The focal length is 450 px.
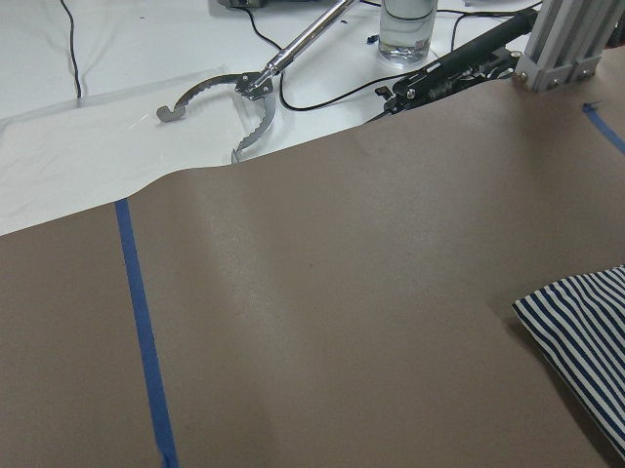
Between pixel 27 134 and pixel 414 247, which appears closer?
pixel 414 247

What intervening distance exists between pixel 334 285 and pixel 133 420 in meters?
0.151

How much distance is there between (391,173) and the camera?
368mm

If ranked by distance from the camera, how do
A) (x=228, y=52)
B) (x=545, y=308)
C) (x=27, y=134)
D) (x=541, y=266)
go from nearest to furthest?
(x=545, y=308)
(x=541, y=266)
(x=27, y=134)
(x=228, y=52)

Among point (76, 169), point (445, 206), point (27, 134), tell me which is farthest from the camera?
point (27, 134)

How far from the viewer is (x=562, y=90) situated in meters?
0.410

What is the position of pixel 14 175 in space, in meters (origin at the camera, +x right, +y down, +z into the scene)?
(-0.344, -0.070, 0.522)

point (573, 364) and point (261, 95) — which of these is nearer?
point (573, 364)

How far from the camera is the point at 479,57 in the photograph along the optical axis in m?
0.527

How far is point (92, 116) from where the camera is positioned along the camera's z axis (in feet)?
1.892

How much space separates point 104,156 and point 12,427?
34.2cm

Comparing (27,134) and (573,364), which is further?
(27,134)

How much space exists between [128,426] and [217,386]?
5.6 cm

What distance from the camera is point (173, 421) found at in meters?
0.271

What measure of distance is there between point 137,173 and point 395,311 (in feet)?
1.173

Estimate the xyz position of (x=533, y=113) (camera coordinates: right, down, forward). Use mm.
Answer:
(193, -108, 397)

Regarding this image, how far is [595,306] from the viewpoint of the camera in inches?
11.52

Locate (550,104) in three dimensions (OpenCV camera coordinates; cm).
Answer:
(21.0, -11.7, 40.2)

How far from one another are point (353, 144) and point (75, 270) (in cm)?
23.9

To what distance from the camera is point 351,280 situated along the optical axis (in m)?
0.317

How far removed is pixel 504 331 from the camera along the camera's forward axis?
0.958 feet

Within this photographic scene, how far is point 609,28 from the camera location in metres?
0.375

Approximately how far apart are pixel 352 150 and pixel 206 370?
0.210 meters
